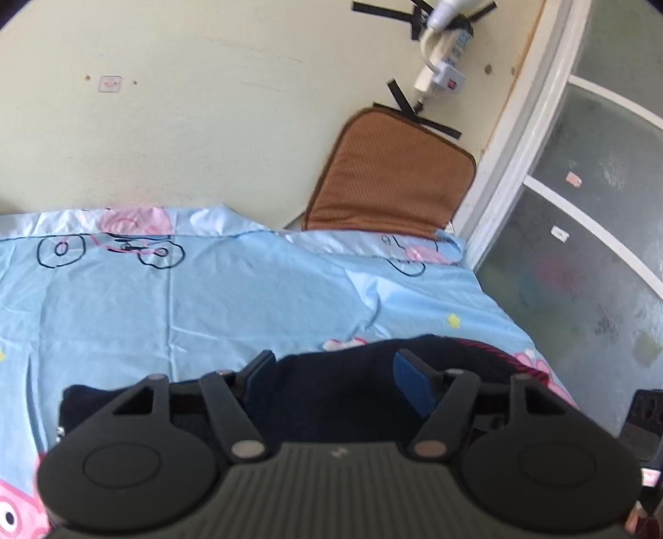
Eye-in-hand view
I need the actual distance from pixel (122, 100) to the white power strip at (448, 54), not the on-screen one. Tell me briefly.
Roughly 19.8 in in a straight line.
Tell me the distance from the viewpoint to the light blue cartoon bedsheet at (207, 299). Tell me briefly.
Around 12.8 in.
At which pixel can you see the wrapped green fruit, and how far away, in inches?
I can't see the wrapped green fruit here.
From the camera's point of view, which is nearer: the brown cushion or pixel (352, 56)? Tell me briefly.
Closer: pixel (352, 56)
